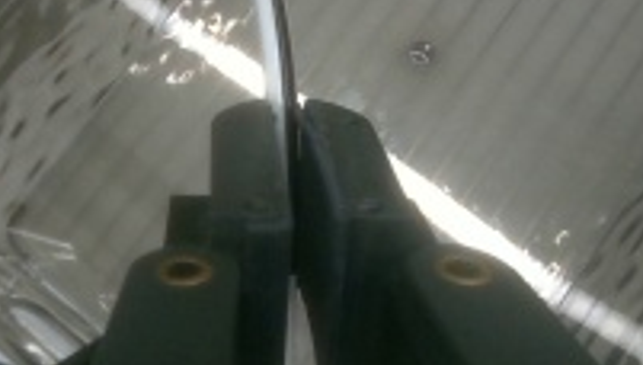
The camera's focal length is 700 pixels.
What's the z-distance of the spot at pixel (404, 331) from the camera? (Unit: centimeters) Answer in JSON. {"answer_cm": 7.5}
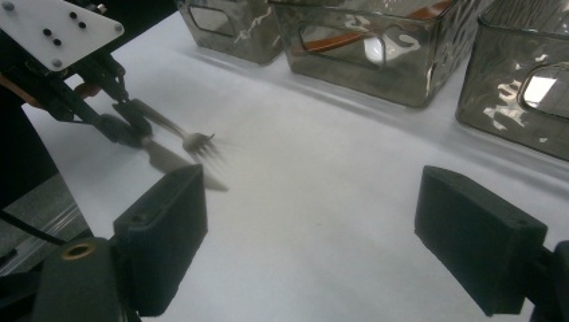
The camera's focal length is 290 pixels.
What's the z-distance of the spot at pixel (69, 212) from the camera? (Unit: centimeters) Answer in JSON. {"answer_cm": 130.6}
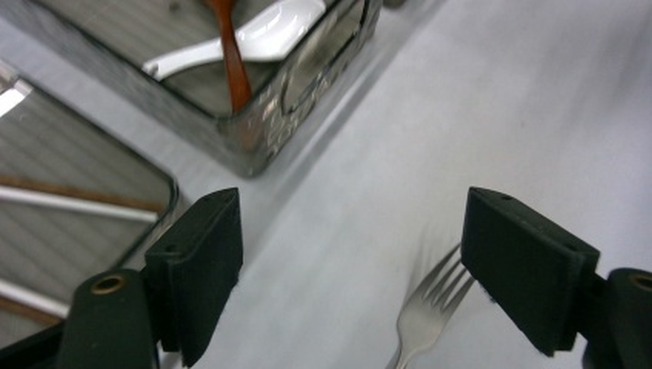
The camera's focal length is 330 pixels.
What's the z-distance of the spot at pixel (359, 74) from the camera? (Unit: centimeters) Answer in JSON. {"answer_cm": 23.5}
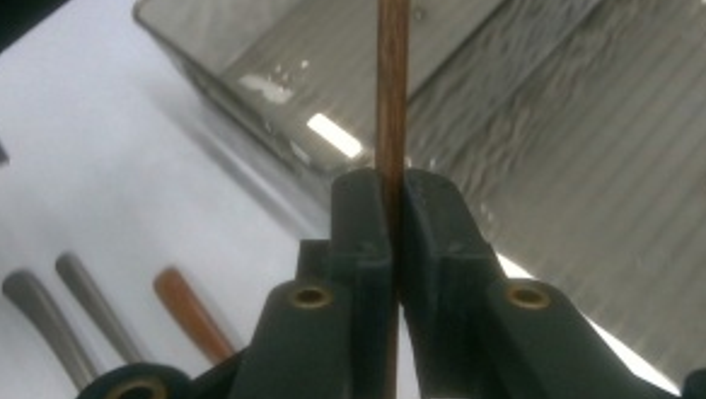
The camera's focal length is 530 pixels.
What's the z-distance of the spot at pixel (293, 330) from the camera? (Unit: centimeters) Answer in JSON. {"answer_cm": 6.4}
